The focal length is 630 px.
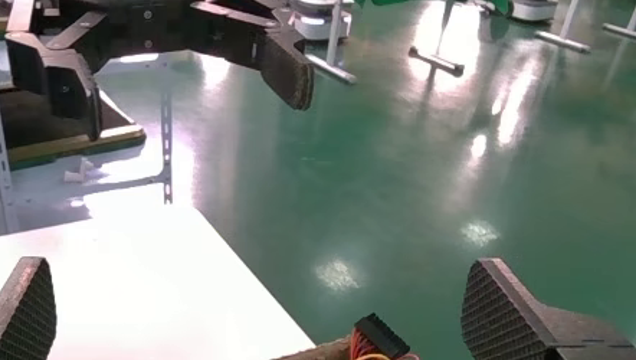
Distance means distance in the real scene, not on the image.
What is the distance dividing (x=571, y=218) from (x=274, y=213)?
1.199m

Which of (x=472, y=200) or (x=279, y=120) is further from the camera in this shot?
(x=279, y=120)

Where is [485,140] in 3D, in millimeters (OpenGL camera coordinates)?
(813, 187, -3325)

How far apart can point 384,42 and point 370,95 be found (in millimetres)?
1053

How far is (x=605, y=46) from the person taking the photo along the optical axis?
16.810ft

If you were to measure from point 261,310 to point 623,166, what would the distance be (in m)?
2.752

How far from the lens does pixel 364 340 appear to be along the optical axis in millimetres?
485

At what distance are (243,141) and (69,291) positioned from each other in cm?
223.1

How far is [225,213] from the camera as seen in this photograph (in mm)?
2502

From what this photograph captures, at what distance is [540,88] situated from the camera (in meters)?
4.083

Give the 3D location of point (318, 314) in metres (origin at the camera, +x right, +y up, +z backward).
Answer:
(-0.003, -0.434, -2.014)

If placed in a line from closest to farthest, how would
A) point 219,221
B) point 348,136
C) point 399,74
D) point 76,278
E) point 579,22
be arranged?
point 76,278
point 219,221
point 348,136
point 399,74
point 579,22

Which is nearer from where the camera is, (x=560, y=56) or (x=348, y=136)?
(x=348, y=136)

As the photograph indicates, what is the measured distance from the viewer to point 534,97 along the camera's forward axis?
393.4 cm

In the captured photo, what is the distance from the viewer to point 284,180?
2771mm

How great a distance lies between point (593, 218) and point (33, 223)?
7.113ft

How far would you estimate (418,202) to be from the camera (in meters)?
2.710

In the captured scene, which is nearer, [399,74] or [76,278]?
[76,278]

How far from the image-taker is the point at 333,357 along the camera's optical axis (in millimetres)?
483

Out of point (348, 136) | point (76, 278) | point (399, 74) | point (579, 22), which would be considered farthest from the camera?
point (579, 22)

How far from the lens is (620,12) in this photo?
6107mm

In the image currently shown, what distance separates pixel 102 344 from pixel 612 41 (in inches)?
206.56

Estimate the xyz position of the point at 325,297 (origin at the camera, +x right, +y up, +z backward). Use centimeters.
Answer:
(2.0, -39.2, -209.6)
